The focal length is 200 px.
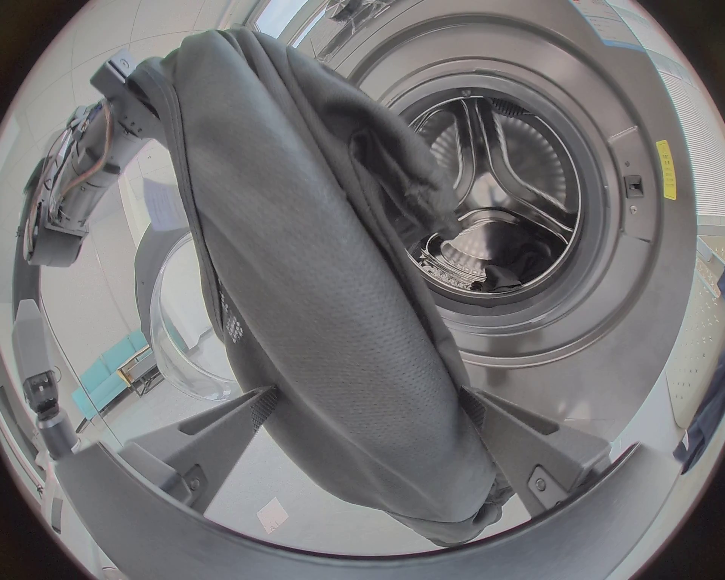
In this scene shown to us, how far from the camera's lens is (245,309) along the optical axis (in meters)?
0.076

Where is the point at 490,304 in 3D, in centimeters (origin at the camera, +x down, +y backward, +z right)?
(2.3, -27.2, 19.8)

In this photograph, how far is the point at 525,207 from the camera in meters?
0.342

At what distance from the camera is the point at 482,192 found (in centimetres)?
38.4

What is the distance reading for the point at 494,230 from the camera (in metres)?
0.424

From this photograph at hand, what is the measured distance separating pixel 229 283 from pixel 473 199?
1.680ft

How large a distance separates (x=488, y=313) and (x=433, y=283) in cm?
11.3

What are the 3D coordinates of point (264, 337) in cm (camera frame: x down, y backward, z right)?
(2.0, -7.6, -4.1)

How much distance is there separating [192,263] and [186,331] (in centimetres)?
11.4

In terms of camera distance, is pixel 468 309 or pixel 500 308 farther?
pixel 468 309

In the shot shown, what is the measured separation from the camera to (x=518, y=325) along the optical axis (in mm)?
215

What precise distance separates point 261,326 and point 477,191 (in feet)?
1.662

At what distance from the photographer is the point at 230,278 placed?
0.075 m

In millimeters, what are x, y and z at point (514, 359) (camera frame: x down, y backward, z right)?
(103, -234, 222)

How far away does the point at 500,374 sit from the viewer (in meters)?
0.259

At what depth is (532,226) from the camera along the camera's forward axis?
354 millimetres

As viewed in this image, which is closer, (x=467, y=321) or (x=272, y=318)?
(x=272, y=318)

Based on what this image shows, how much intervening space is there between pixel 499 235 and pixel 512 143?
22.1cm

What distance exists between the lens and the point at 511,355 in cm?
23.8

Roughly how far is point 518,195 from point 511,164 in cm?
6.8

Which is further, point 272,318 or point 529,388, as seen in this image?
point 529,388
